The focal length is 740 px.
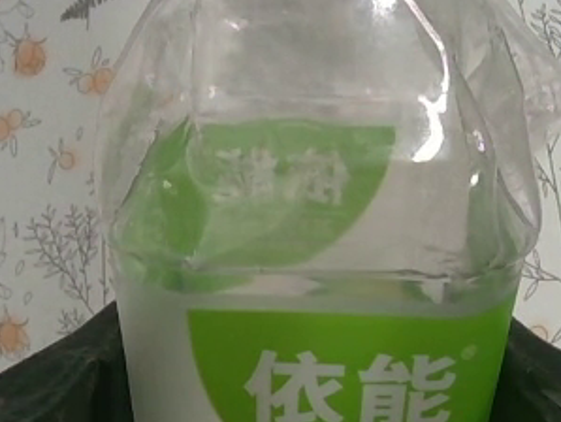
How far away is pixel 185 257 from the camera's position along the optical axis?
0.085 metres

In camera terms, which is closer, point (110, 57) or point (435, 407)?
point (435, 407)

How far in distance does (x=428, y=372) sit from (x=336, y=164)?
0.028m

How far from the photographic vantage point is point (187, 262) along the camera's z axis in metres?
0.085

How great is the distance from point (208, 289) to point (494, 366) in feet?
0.130

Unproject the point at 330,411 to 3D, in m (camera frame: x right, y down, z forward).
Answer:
(0.006, 0.025, 0.091)

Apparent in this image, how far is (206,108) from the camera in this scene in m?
0.084

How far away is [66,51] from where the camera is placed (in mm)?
370

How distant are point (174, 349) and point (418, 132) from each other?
0.040m

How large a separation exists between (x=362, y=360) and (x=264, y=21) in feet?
0.135

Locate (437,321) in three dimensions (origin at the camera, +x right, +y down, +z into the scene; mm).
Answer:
(18, 13, 85)

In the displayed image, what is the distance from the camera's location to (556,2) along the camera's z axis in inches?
12.31

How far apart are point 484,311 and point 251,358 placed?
0.028 meters

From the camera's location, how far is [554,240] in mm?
305

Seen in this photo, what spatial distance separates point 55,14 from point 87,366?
1.028 feet

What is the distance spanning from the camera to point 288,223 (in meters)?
0.082

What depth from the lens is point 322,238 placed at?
0.082 metres

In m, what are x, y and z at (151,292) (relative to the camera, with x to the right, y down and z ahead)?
(-0.015, 0.010, 0.089)

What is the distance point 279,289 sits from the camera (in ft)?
0.276
